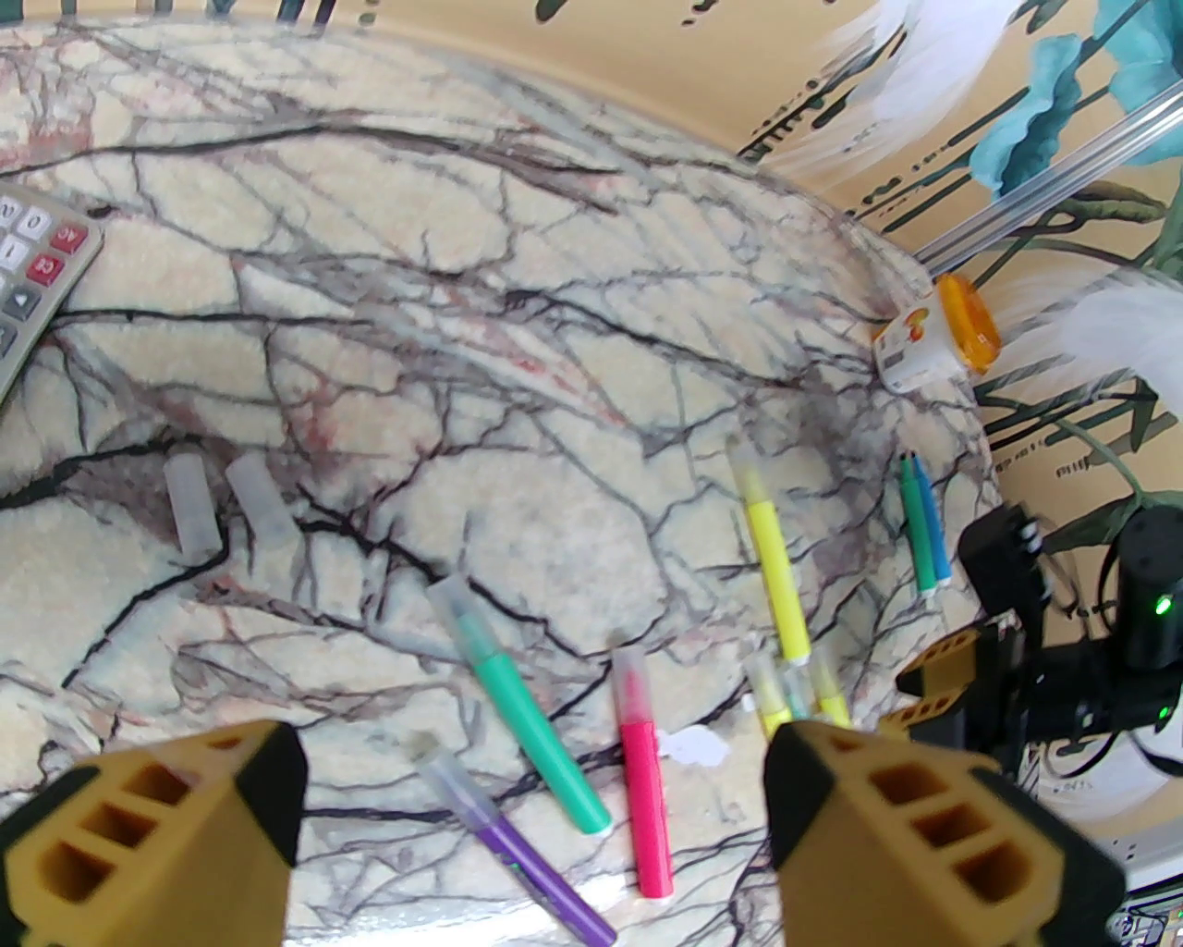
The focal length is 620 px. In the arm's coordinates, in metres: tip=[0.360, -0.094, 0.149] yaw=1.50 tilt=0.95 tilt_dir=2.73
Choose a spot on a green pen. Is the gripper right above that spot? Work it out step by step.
Green pen: at (454, 603)
Spot straight below the gripper: (344, 713)
Error right in the image: about 0.041 m
Error up in the image: about 0.046 m
Image right, in the arm's axes = (cos(yaw), sin(yaw)) = (cos(1.50), sin(1.50)) = (0.071, 0.997)
Image up, in the arm's axes = (-sin(yaw), cos(yaw)) = (-0.997, 0.071)
Move = error right * image right + error up * image up = 0.041 * (0.071, 0.997) + 0.046 * (-0.997, 0.071) = (-0.043, 0.044) m
Goal = tip + move = (0.360, -0.094) + (-0.043, 0.044) = (0.317, -0.050) m
Distance to move = sqrt((-0.043)^2 + 0.044^2) = 0.062 m
Lined up (within 0.02 m)? 0.062 >= 0.02, so no
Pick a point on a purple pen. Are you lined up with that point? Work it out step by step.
Purple pen: at (437, 764)
Spot straight below the gripper: (344, 713)
Error right in the image: about 0.034 m
Error up in the image: about -0.019 m
Image right, in the arm's axes = (cos(yaw), sin(yaw)) = (cos(1.50), sin(1.50)) = (0.071, 0.997)
Image up, in the arm's axes = (-sin(yaw), cos(yaw)) = (-0.997, 0.071)
Move = error right * image right + error up * image up = 0.034 * (0.071, 0.997) + (-0.019) * (-0.997, 0.071) = (0.021, 0.033) m
Goal = tip + move = (0.360, -0.094) + (0.021, 0.033) = (0.381, -0.061) m
Distance to move = sqrt(0.021^2 + 0.033^2) = 0.039 m
Lined up (within 0.02 m)? 0.039 >= 0.02, so no
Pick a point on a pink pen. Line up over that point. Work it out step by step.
Pink pen: at (630, 682)
Spot straight below the gripper: (344, 713)
Error right in the image: about 0.123 m
Error up in the image: about 0.014 m
Image right, in the arm's axes = (cos(yaw), sin(yaw)) = (cos(1.50), sin(1.50)) = (0.071, 0.997)
Image up, in the arm's axes = (-sin(yaw), cos(yaw)) = (-0.997, 0.071)
Move = error right * image right + error up * image up = 0.123 * (0.071, 0.997) + 0.014 * (-0.997, 0.071) = (-0.005, 0.124) m
Goal = tip + move = (0.360, -0.094) + (-0.005, 0.124) = (0.355, 0.030) m
Distance to move = sqrt((-0.005)^2 + 0.124^2) = 0.124 m
Already lined up (within 0.02 m)? 0.124 >= 0.02, so no
